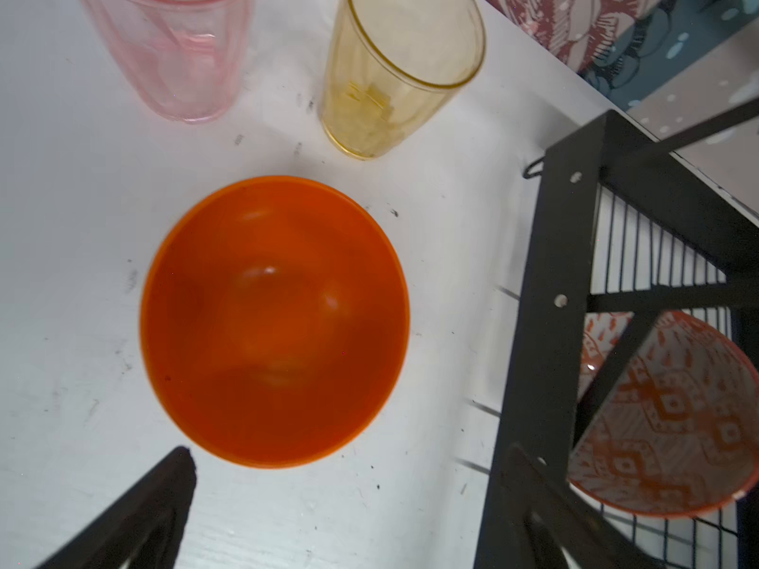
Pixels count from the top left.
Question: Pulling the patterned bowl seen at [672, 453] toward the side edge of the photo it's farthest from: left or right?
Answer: Left.

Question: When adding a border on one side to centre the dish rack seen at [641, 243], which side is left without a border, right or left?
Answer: Left.

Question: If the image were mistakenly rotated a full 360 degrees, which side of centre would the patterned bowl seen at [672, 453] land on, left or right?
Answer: Right.

